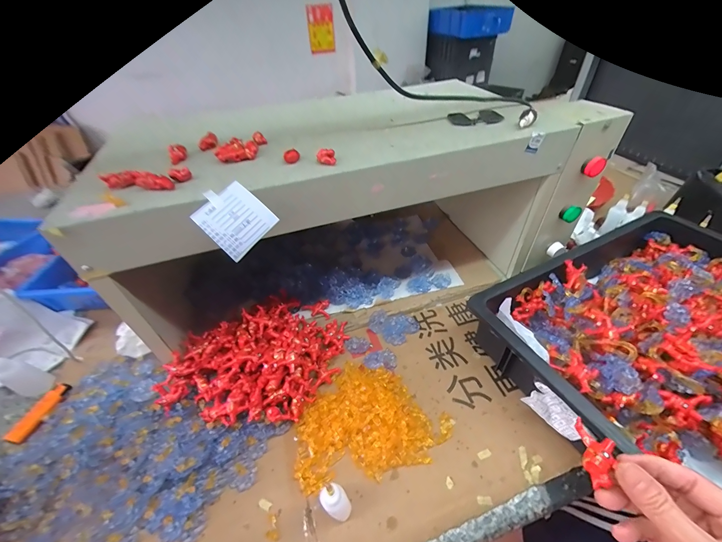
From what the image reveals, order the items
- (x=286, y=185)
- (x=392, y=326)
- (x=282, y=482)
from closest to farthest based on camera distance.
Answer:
(x=286, y=185) → (x=282, y=482) → (x=392, y=326)

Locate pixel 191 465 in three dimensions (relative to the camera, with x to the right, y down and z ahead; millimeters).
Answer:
(-194, 222, 350)

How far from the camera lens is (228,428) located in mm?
386

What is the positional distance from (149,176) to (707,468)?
67.3cm

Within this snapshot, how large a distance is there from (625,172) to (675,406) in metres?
0.782

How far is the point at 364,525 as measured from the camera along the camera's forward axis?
1.075ft

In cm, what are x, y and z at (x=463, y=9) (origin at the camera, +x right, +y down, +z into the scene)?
(66.2, -168.6, 197.9)

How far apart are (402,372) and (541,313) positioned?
0.735 ft

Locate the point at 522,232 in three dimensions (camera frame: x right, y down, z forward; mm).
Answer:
(264, -64, 501)

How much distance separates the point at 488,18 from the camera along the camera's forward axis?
80.90 inches

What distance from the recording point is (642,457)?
228 millimetres

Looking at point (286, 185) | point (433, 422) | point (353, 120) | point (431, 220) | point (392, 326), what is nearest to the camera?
point (286, 185)

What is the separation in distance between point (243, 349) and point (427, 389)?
266 millimetres

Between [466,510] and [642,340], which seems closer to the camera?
[466,510]

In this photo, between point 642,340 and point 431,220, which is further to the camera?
point 431,220

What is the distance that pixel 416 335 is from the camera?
0.501 metres

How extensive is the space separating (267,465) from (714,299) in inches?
24.07

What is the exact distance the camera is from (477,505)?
338 mm

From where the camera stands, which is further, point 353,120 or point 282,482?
point 353,120

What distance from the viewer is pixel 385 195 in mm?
359

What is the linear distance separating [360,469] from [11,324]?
24.30 inches

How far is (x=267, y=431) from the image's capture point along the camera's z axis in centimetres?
39.2

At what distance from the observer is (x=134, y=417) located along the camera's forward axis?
400mm
